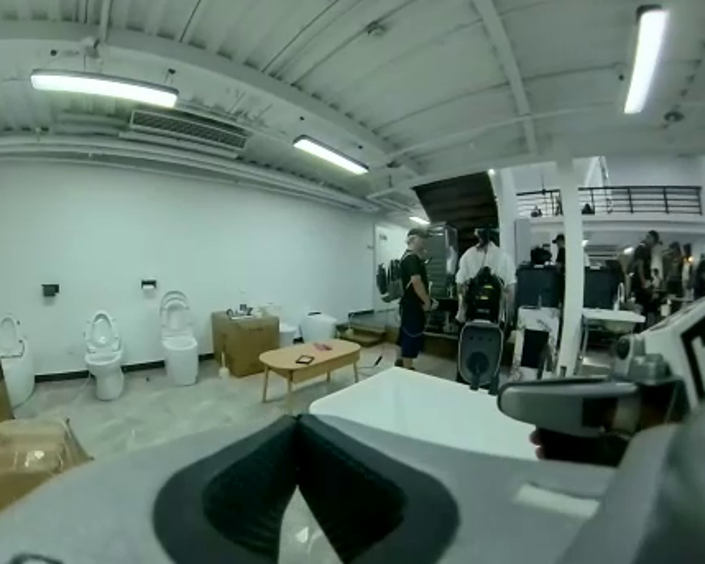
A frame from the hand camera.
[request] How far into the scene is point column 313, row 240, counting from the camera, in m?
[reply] 4.281m
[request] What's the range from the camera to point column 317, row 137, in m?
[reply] 2.868m
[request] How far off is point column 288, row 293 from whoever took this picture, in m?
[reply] 3.880m
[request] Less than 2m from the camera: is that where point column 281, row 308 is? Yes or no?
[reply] No
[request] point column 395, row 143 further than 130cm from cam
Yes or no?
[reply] Yes
